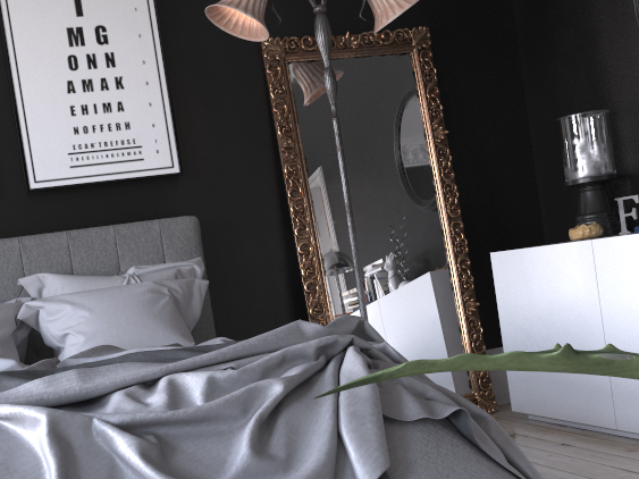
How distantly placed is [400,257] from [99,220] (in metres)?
1.62

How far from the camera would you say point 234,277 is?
536cm

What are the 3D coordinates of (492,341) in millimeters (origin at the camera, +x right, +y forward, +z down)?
(1001, 5819, 590)

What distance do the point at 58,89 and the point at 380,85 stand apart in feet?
5.71

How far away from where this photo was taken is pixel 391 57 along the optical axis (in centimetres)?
570

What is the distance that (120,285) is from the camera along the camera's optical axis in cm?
480

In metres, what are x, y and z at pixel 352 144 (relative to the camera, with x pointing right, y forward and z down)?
(0.18, 5.55, -0.51)

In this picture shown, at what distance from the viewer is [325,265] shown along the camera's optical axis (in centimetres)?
539

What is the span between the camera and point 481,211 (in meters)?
5.86

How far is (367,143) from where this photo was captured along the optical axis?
5.57 metres

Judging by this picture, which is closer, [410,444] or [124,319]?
[410,444]

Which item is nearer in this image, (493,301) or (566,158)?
(566,158)

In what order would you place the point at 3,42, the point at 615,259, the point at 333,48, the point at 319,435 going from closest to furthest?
the point at 319,435, the point at 615,259, the point at 3,42, the point at 333,48

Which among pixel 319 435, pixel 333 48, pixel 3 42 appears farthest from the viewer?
pixel 333 48

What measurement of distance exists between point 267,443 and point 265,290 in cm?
289

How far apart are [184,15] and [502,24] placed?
6.14 feet

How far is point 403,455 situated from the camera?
102 inches

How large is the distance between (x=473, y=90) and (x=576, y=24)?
71cm

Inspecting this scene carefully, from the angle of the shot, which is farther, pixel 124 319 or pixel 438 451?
pixel 124 319

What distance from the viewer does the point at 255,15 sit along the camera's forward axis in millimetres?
4679

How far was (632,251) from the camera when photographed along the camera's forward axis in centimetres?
412

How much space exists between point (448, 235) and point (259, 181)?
1.10 m

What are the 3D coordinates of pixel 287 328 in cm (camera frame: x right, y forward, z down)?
(-10, 304, 27)
